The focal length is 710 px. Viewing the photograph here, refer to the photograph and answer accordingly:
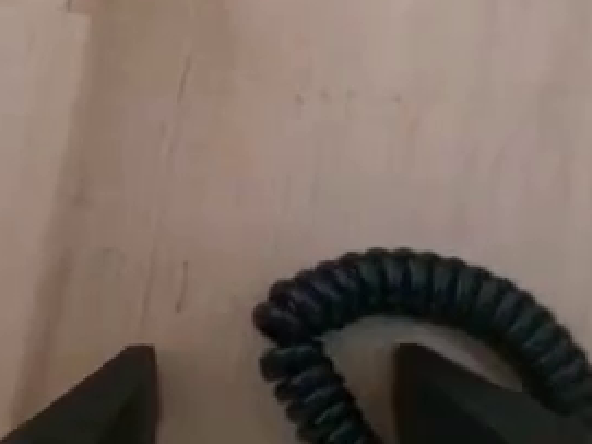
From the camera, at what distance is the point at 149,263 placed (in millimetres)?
106

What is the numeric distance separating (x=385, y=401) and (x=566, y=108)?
0.05 meters

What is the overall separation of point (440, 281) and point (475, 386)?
0.064 ft

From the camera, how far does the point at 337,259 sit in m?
0.11

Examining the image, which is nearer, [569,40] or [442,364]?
[442,364]

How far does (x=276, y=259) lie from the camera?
10.9cm

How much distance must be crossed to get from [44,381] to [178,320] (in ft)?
0.07

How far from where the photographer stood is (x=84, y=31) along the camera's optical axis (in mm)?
108

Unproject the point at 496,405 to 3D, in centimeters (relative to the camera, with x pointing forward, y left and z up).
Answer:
(8.4, -2.3, -2.1)

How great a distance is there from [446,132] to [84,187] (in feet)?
0.19

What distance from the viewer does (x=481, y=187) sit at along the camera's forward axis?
0.12 metres

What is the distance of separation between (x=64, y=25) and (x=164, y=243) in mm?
38

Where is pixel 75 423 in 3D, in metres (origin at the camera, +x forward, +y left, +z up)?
(0.074, 0.024, -0.022)

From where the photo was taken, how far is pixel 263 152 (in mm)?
110

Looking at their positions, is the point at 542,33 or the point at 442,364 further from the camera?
the point at 542,33

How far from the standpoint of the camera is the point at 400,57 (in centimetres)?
11.5

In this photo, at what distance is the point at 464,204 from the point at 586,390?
0.03 meters

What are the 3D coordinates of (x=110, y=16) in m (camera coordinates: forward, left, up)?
(0.109, 0.029, 0.032)

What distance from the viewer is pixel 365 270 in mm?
105

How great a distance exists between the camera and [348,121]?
0.11 metres
